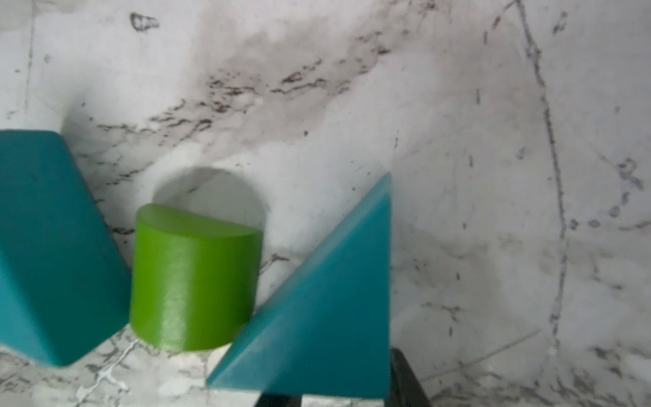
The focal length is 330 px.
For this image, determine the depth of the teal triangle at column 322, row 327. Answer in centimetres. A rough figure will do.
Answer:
7 cm.
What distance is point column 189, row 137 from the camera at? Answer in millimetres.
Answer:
99 mm.
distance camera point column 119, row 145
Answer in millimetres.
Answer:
104 mm.
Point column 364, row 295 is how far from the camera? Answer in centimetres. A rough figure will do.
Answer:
7 cm.
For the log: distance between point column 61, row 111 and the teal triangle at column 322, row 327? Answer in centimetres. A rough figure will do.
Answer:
10 cm.
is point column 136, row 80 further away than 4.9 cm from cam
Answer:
Yes.
